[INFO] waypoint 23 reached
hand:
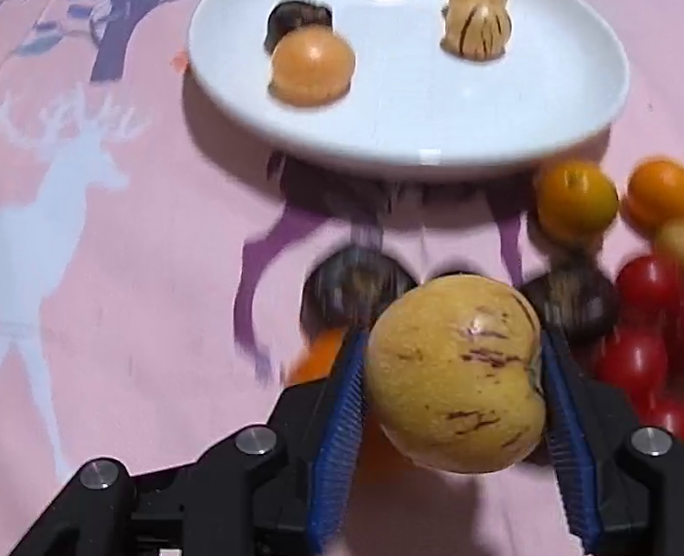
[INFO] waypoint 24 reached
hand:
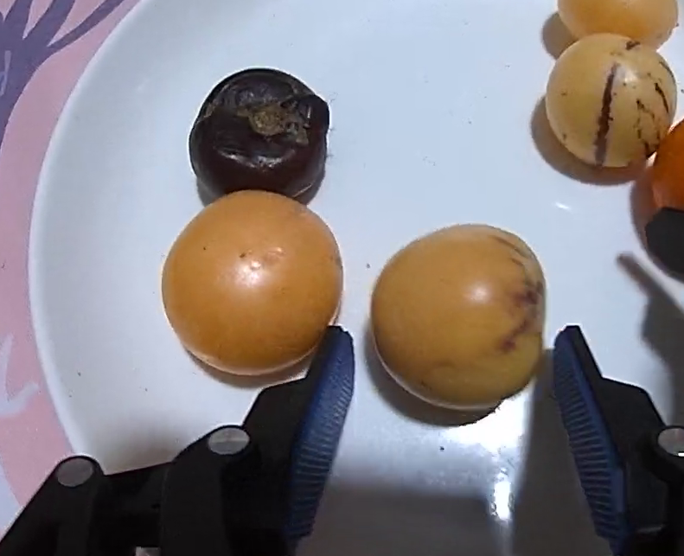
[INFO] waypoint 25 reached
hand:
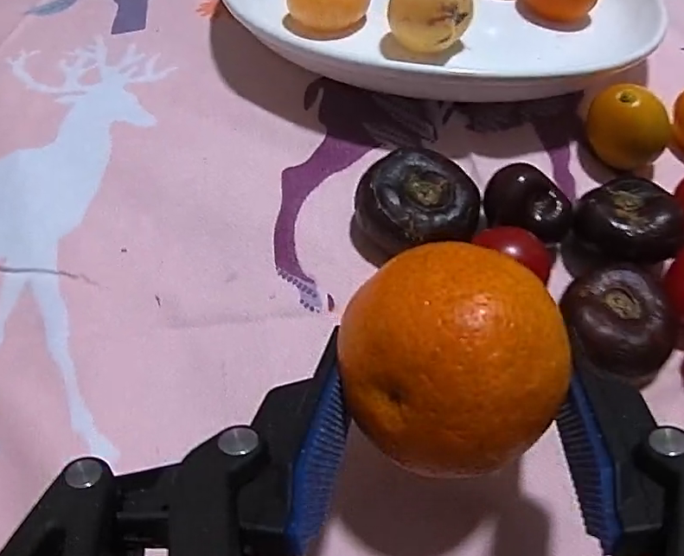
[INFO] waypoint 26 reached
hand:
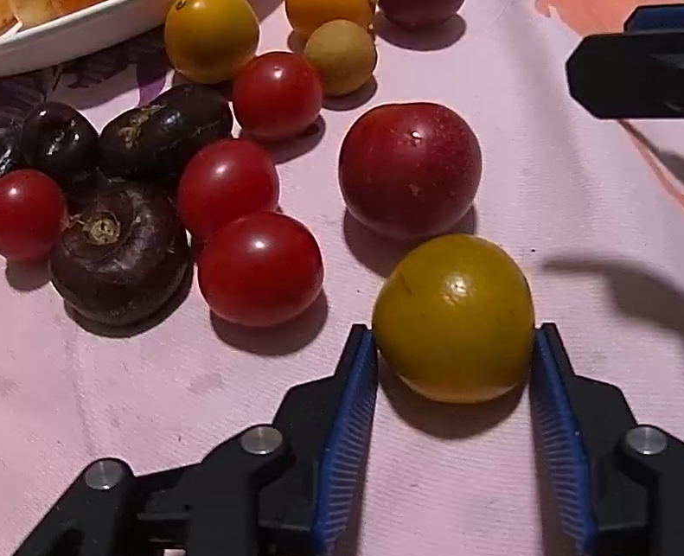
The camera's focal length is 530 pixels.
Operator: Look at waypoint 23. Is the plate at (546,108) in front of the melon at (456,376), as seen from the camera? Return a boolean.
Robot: False
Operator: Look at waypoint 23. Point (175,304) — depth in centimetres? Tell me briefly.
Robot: Point (175,304) sits 21.0cm from the camera.
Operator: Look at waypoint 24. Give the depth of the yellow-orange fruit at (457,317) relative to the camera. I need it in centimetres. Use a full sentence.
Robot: The distance from the camera to the yellow-orange fruit at (457,317) is 9.8cm.
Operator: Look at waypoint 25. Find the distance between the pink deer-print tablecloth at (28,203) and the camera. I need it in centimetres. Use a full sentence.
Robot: The pink deer-print tablecloth at (28,203) has a depth from the camera of 20.0cm.
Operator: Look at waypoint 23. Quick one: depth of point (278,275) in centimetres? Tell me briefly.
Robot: The depth of point (278,275) is 21.9cm.
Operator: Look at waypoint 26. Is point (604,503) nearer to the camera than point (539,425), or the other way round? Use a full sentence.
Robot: Of point (539,425) and point (604,503), the one in front from the camera's view is point (604,503).
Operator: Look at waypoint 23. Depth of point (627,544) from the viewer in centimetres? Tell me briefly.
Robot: The depth of point (627,544) is 6.2cm.
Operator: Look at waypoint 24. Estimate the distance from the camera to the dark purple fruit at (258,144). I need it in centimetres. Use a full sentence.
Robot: The distance from the camera to the dark purple fruit at (258,144) comes out to 13.4cm.
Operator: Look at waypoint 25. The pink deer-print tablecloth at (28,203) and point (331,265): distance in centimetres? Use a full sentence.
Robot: The direct distance between the pink deer-print tablecloth at (28,203) and point (331,265) works out to 13.7cm.
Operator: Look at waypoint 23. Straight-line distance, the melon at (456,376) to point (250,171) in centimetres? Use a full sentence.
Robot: The vector from the melon at (456,376) to point (250,171) has a length of 18.6cm.
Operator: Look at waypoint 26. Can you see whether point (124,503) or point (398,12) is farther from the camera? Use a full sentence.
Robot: Of the two, point (124,503) and point (398,12), the farther is point (398,12).
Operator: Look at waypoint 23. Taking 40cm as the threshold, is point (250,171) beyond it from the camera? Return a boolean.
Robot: False
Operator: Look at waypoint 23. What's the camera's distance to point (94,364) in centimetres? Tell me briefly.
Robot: The distance from the camera to point (94,364) is 19.2cm.
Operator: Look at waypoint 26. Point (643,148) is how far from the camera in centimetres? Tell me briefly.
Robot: Point (643,148) appears at a camera distance of 16.2cm.
